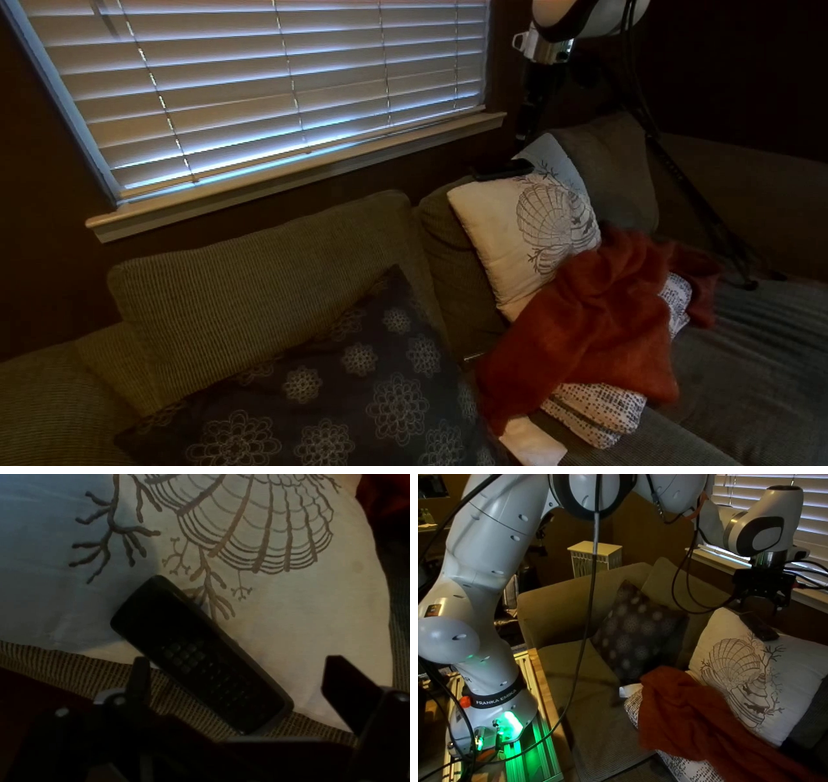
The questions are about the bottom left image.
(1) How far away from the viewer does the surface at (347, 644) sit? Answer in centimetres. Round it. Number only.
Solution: 28
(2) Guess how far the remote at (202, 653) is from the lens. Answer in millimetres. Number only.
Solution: 237
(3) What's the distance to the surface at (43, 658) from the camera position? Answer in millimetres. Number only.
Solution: 315
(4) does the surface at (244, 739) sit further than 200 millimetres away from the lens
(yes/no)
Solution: no
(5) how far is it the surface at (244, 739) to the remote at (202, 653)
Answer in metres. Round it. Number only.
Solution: 0.14
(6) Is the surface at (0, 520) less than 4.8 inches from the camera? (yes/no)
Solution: no
